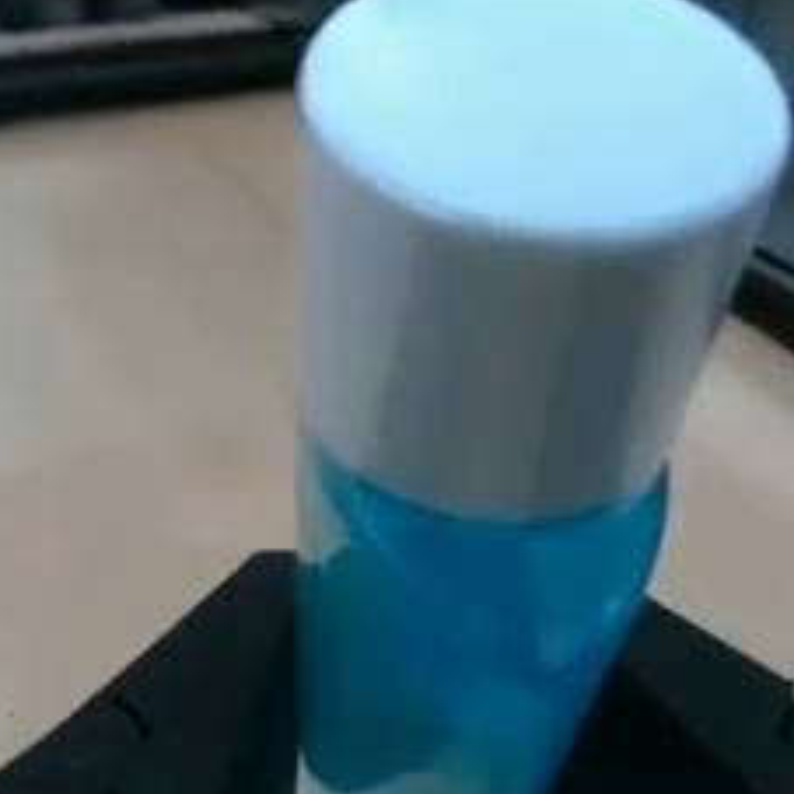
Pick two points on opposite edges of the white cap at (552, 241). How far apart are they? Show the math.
True size ≈ 2.2 cm
Edge pixels: (302, 241), (750, 241)
Size in the image = 750 − 302 = 448 px
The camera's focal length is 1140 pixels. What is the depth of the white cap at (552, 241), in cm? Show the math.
Distance = focal length × true size ÷ size in the image = 1140 × 2.2 ÷ 448 = 5.6 cm
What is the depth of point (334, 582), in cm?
7.6
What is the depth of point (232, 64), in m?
0.633
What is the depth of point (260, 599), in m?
0.093
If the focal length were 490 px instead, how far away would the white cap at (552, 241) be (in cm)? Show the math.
Distance = focal length × true size ÷ size in the image = 490 × 2.2 ÷ 448 = 2.4 cm
